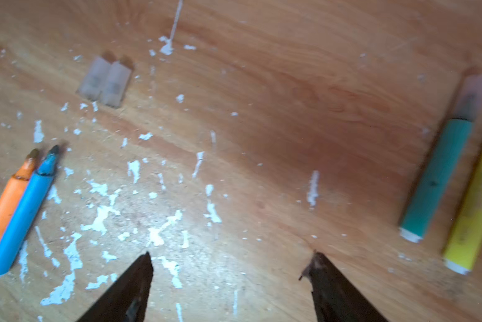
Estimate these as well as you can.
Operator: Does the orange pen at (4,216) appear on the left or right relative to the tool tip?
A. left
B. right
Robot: A. left
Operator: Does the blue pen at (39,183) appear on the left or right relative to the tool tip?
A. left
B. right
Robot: A. left
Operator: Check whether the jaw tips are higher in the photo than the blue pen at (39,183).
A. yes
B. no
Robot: B. no
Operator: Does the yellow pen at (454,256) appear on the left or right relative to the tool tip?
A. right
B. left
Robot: A. right
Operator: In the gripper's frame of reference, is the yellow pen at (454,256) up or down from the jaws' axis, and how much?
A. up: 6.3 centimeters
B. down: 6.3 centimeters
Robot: B. down: 6.3 centimeters
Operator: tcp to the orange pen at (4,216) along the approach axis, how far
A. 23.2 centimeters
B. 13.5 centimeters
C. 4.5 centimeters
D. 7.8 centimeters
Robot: D. 7.8 centimeters
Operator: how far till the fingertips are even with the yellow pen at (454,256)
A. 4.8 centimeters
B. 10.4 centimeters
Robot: A. 4.8 centimeters
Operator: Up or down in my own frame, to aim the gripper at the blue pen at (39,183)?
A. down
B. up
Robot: A. down
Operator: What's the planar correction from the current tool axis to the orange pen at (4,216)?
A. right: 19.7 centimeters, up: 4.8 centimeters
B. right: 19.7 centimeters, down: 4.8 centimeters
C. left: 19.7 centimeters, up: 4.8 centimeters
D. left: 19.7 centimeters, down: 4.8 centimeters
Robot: D. left: 19.7 centimeters, down: 4.8 centimeters
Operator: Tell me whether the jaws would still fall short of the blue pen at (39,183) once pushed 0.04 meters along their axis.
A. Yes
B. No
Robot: A. Yes
